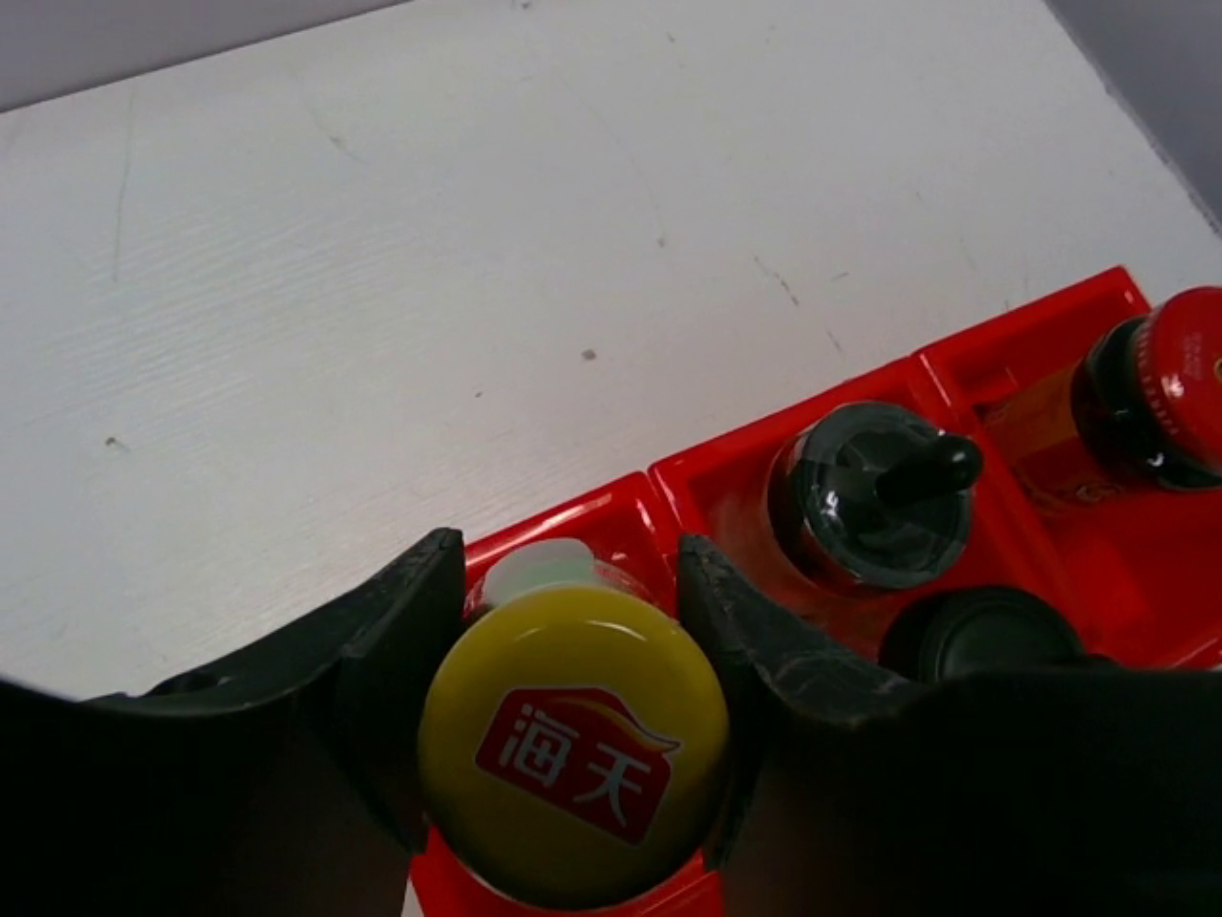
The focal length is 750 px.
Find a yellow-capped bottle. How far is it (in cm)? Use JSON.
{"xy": [575, 725], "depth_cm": 8.4}
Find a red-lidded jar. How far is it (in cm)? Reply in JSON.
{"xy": [1121, 421], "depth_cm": 25.4}
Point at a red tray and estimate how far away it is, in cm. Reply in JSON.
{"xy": [1121, 568], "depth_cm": 36.9}
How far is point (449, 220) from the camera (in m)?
0.36
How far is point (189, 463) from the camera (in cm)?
30.9
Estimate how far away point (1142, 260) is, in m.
0.43
